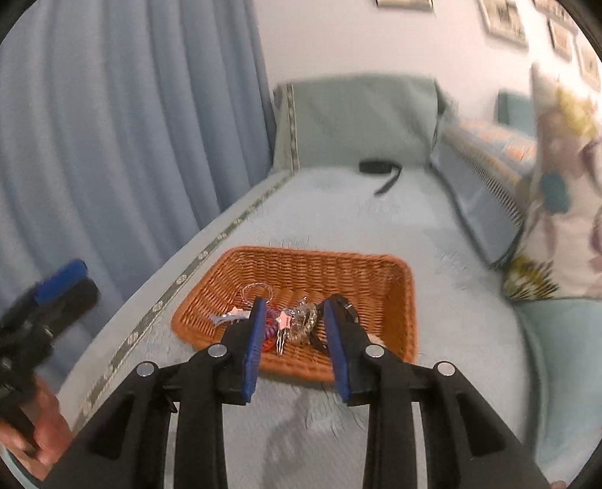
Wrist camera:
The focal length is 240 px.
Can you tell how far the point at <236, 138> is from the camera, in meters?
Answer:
0.867 meters
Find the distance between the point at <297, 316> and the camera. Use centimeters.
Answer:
29.0 centimeters
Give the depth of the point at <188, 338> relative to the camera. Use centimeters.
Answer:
24.7 centimeters
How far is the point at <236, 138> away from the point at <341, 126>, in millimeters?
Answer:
470 millimeters
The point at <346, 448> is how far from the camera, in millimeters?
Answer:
175 millimeters
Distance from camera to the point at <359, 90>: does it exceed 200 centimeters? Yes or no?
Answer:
No
